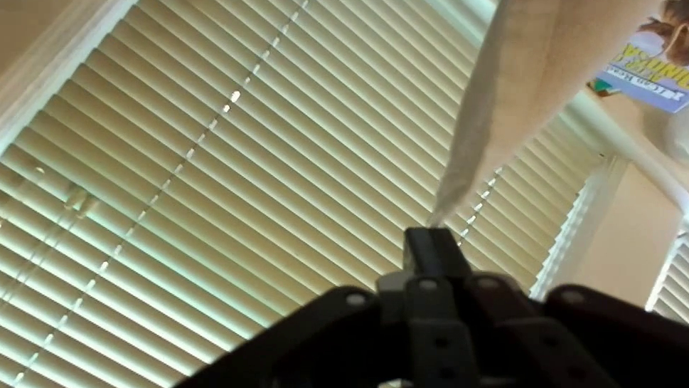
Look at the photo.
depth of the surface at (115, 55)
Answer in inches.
The depth is 19.6 in.
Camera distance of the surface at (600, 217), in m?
Maybe 0.675 m.
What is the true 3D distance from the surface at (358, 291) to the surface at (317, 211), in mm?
Straight line: 445 mm.
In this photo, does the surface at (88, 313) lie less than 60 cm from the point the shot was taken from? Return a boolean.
True
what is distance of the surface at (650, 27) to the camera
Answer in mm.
It's about 519 mm away.
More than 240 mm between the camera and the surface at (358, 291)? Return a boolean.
False
